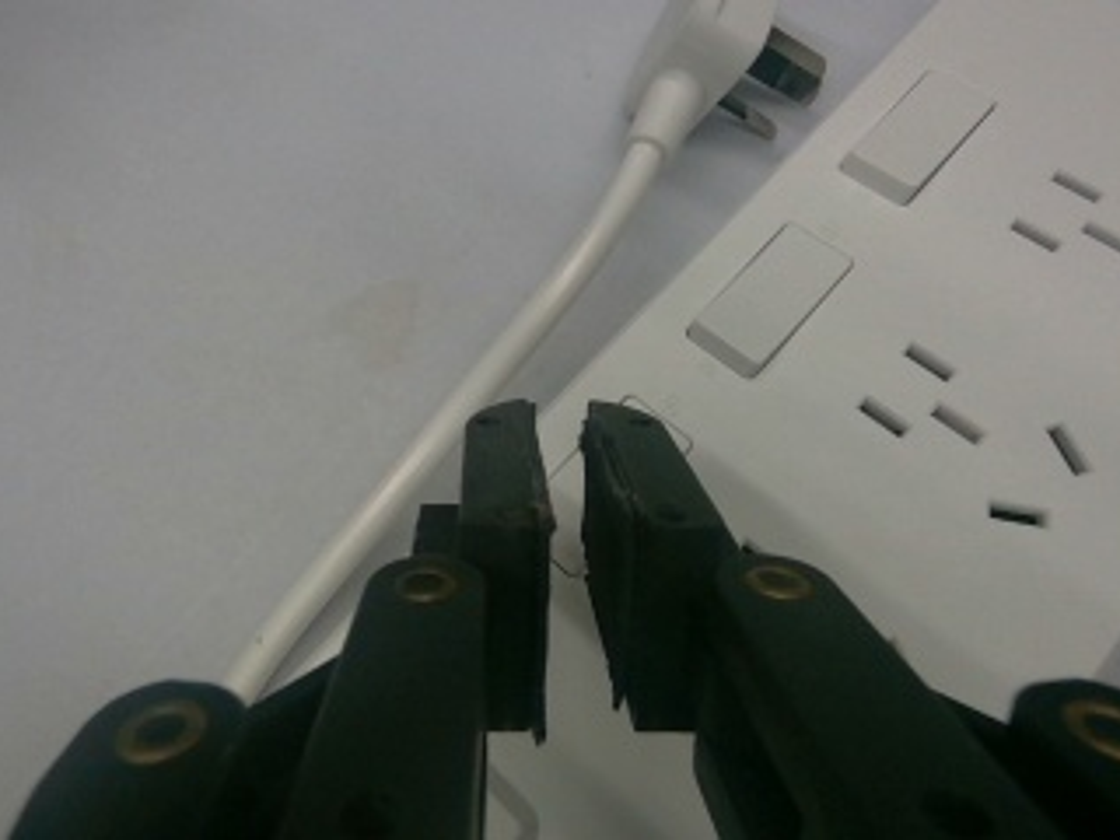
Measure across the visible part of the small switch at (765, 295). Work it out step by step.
True size ~ 1.3 cm
Edges: (740, 273), (798, 324)
Apparent size = sqrt((798 - 740)**2 + (324 - 273)**2) = 77 px
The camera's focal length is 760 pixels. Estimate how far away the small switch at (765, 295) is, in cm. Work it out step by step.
Depth = focal length * true size / apparent size = 760 * 1.3 / 77 = 12.8 cm
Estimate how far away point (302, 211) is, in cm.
18.3
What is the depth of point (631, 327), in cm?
13.4
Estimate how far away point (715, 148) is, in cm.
17.4
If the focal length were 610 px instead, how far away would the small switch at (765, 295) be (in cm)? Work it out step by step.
Depth = focal length * true size / apparent size = 610 * 1.3 / 77 = 10.3 cm
